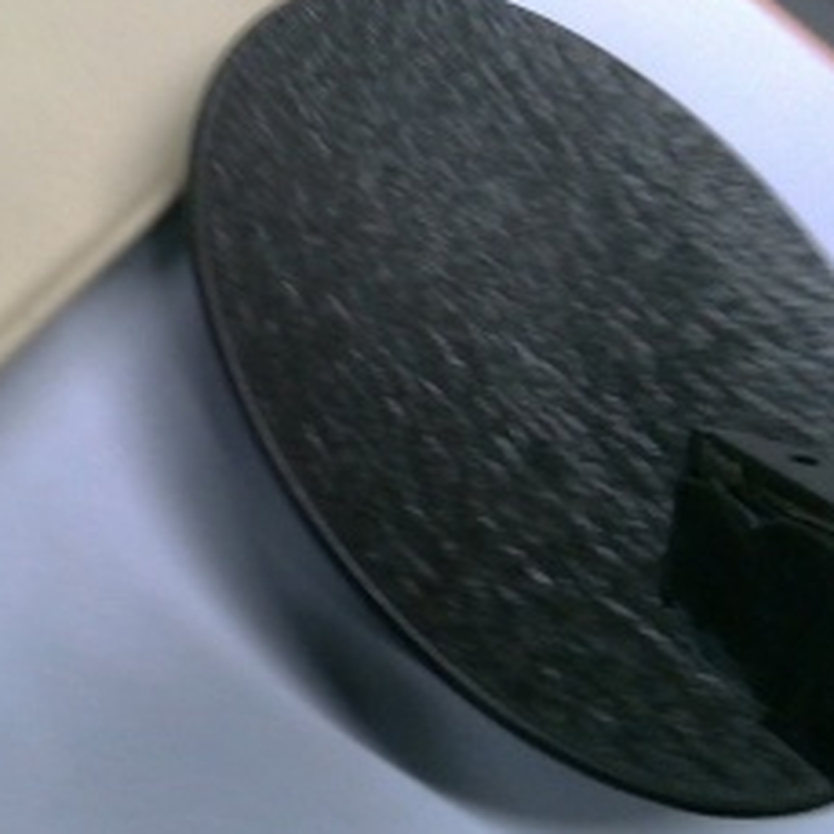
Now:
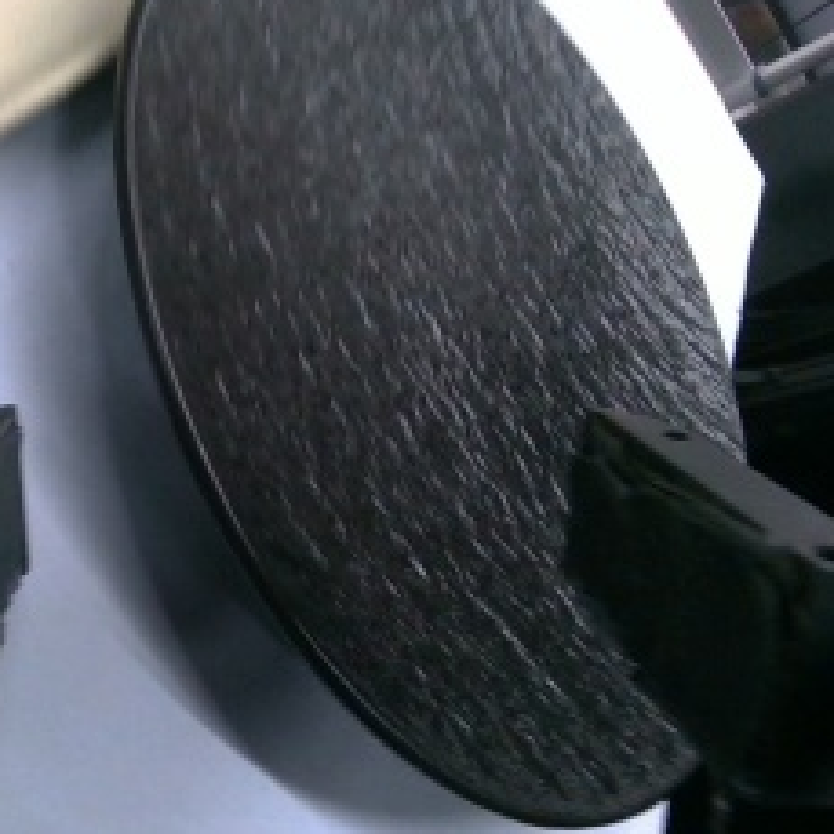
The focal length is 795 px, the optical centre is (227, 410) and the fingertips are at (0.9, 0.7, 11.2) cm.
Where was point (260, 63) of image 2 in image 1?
[311, 160]
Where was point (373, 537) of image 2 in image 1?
[485, 552]
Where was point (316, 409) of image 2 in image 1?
[411, 445]
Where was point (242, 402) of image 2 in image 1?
[334, 447]
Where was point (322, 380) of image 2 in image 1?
[414, 419]
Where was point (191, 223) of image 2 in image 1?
[268, 307]
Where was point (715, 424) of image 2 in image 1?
out of view
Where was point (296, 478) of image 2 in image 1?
[398, 507]
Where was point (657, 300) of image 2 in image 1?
[773, 282]
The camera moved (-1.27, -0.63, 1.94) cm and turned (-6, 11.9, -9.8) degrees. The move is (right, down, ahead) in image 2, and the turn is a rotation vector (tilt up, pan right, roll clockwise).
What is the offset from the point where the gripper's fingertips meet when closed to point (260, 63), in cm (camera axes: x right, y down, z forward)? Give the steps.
Match in image 1: (311, 160)
Lens distortion: small
Corrected for the turn = (311, 160) rotated by (6, -11.9, 9.8) degrees = (196, 72)
Shift in x = 196 - 260 = -64 px
Pixels from centre = 196 - 227 = -31 px
Depth = (focal length * move right - pixels from centre * move ahead) / shift = (795 * (-1.27) - (-31) * 1.94) / (-64) = (-1009.65 - (-60.14)) / (-64) = -949.51 / (-64) = 14.8 cm
Right of the camera = (x - centre x) * depth / focal length = (260 - 227) * 14.8 / 795 = 0.6 cm
Down from the camera = (y - centre y) * depth / focal length = (63 - 410) * 14.8 / 795 = -6.5 cm
Offset = (right, down, depth) - fingertips = (0.6, -6.5, 14.8) - (0.9, 0.7, 11.2) = (-0.3, -7.2, 3.6) cm
Would the fingertips close on that exact spot? no
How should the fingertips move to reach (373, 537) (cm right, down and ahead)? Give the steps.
Match in image 1: (485, 552)
Lens distortion: small
Corrected for the turn = (485, 552) rotated by (6, -11.9, 9.8) degrees = (291, 489)
Shift in x = 291 - 373 = -82 px
Pixels from centre = 291 - 227 = 64 px
Depth = (focal length * move right - pixels from centre * move ahead) / shift = (795 * (-1.27) - 64 * 1.94) / (-82) = (-1009.65 - 124.16) / (-82) = -1133.81 / (-82) = 13.8 cm
Right of the camera = (x - centre x) * depth / focal length = (373 - 227) * 13.8 / 795 = 2.5 cm
Down from the camera = (y - centre y) * depth / focal length = (537 - 410) * 13.8 / 795 = 2.2 cm
Offset = (right, down, depth) - fingertips = (2.5, 2.2, 13.8) - (0.9, 0.7, 11.2) = (1.6, 1.5, 2.6) cm
Would the fingertips close on that exact spot? no
